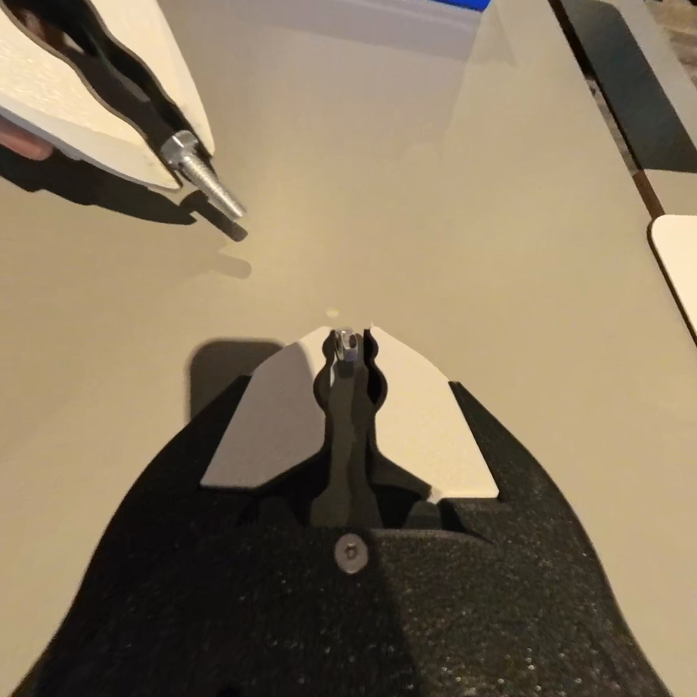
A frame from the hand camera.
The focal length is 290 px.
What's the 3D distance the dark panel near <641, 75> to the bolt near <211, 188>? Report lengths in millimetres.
Around 485mm, point to point.

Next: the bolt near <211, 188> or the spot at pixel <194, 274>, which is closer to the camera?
The bolt near <211, 188> is closest.

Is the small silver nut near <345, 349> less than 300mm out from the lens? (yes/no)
yes

